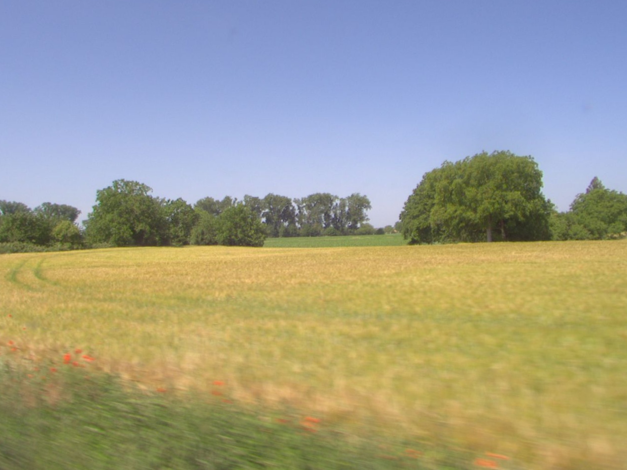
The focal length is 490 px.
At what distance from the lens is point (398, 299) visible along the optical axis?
46.1 ft

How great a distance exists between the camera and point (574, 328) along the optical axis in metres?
10.2

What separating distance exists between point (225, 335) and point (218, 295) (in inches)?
307

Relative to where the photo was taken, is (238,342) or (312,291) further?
(312,291)

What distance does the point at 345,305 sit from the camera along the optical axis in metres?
13.7

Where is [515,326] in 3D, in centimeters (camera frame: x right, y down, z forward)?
(416, 182, 1038)

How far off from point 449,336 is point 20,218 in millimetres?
82855

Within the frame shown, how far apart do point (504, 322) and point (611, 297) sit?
3979 mm

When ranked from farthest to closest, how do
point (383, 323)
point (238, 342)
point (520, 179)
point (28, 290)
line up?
point (520, 179)
point (28, 290)
point (383, 323)
point (238, 342)

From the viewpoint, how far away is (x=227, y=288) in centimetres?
1839

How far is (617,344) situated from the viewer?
802 centimetres

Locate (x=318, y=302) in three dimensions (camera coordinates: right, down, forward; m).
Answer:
(0.13, 1.92, 14.38)

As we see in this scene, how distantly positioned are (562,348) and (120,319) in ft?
31.4

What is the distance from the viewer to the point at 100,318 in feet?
39.0

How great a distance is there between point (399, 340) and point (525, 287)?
992cm

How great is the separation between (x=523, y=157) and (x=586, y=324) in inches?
3096

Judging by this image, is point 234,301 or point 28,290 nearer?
point 234,301

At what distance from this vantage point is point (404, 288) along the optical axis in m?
16.4

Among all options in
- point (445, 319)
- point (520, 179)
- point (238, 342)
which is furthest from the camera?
point (520, 179)

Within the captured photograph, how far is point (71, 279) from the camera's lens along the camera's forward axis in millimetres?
26732

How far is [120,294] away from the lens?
16998 millimetres

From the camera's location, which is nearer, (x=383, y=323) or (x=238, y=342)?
(x=238, y=342)

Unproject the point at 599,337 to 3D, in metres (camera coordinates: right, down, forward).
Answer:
(4.89, 1.71, 8.72)
